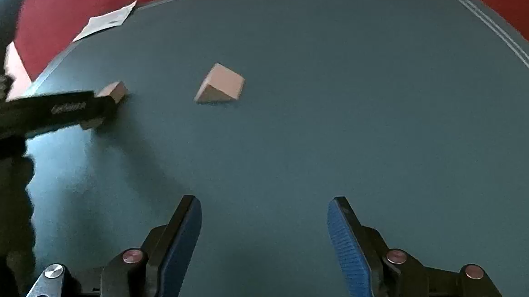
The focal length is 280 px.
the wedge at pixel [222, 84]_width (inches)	1.3
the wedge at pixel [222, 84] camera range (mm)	235
